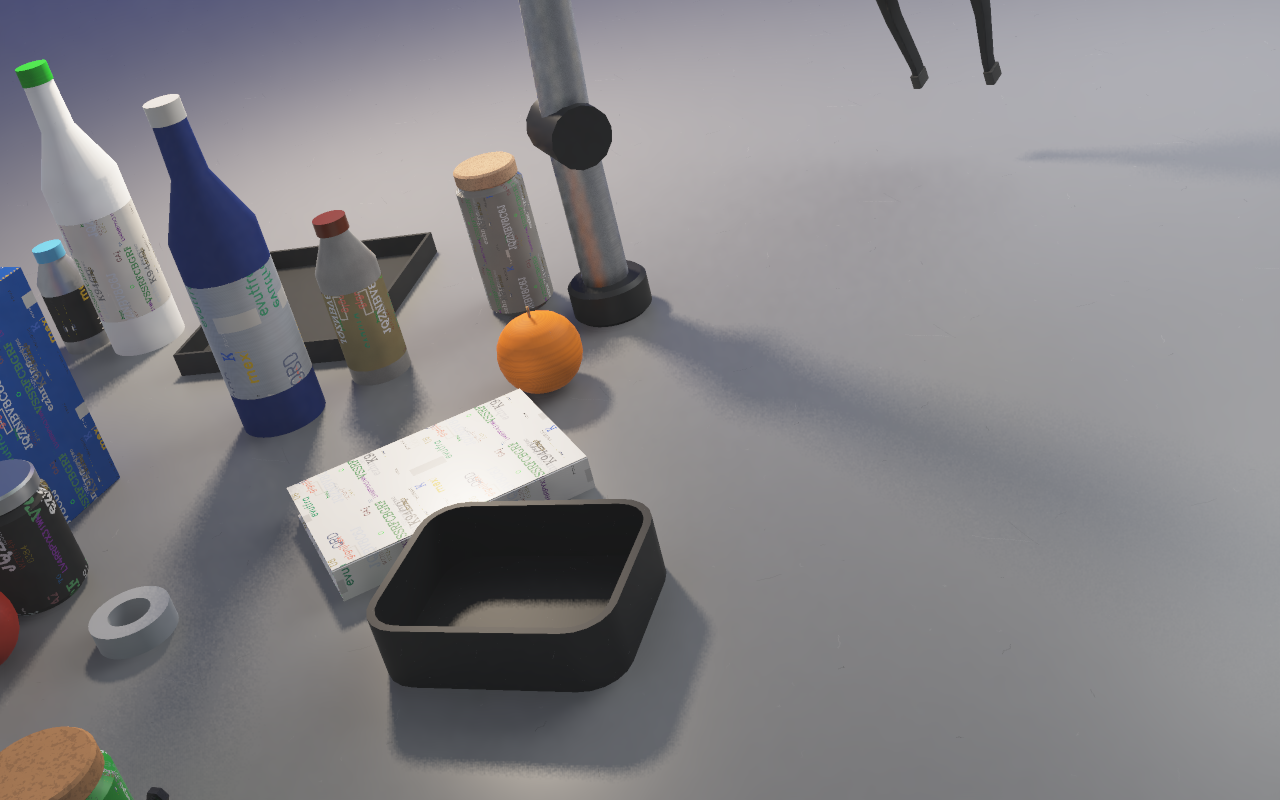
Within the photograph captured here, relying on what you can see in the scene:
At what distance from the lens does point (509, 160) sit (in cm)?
133.7

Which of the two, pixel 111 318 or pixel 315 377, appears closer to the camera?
pixel 315 377

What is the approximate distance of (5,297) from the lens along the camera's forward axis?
3.842ft

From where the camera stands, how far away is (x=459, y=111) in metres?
1.982

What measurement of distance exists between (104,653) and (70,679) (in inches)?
1.12

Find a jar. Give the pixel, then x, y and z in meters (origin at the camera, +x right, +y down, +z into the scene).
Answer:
[503,233], at (-0.126, -0.154, 1.346)

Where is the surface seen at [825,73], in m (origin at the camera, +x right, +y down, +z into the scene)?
(0.228, -0.402, 1.795)

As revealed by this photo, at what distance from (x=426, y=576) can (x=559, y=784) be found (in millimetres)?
228

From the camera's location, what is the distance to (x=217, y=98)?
2.311 metres

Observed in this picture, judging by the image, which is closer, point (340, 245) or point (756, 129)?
point (340, 245)

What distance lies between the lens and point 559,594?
0.998 meters

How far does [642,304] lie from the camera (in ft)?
4.377

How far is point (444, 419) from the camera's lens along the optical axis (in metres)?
1.251

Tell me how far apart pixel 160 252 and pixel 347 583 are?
2.824 feet

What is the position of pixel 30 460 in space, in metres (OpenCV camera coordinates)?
(-0.500, 0.050, 1.198)

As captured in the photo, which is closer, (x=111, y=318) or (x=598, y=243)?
(x=598, y=243)

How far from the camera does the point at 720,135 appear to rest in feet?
5.547

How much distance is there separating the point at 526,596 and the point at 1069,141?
31.20 inches
